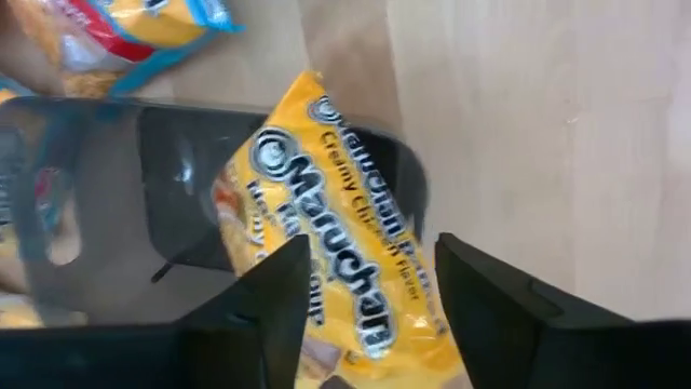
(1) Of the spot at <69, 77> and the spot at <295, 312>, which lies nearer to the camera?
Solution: spot at <295, 312>
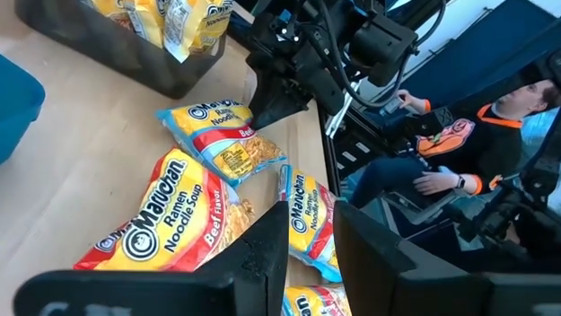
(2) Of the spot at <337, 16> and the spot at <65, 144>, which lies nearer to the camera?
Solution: spot at <65, 144>
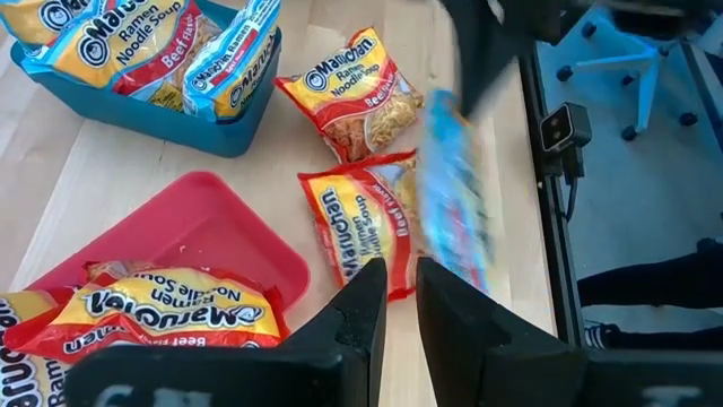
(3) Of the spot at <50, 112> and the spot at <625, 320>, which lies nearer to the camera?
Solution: spot at <50, 112>
